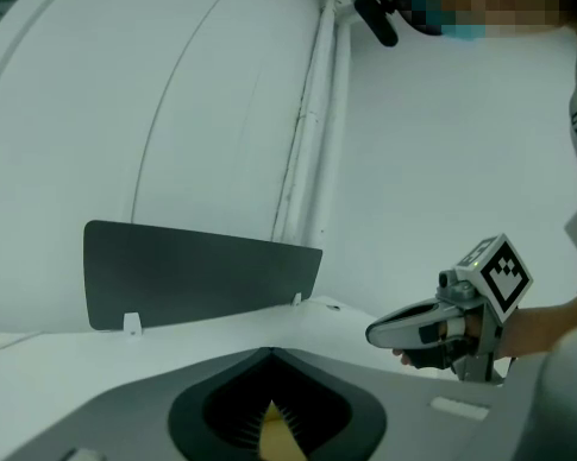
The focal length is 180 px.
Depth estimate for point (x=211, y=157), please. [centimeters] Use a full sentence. The camera is separated from point (x=211, y=157) by 51.0cm.
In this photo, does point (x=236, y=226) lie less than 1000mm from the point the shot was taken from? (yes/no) Yes
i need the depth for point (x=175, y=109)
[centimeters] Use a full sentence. Point (x=175, y=109) is at a depth of 40.5cm.
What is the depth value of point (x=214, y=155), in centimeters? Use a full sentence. Seen from the camera, point (x=214, y=155) lies at a depth of 51.7cm.
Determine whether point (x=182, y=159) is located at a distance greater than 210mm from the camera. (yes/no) Yes
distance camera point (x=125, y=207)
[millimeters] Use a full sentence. Point (x=125, y=207) sits 343mm from the camera.
